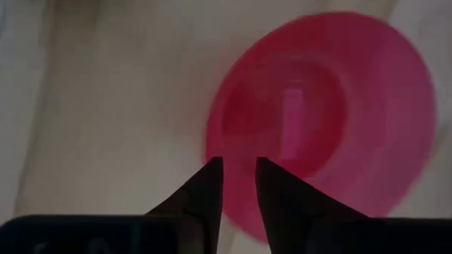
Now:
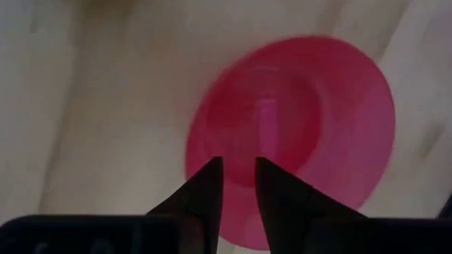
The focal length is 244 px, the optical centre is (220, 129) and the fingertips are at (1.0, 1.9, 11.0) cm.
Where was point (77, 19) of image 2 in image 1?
[50, 22]
